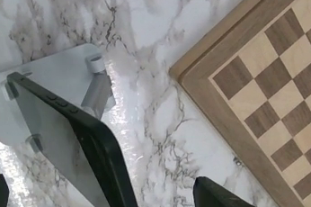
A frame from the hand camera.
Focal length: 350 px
Query: Tell me if the tool tip is pointed at the phone located at [81, 156] with no more than 0.04 m of miss.
Result: Yep.
Query: What is the depth gap between the gripper fingertips and the phone located at [81, 156], along the approach direction only, in m? Just the number.
Result: 0.028
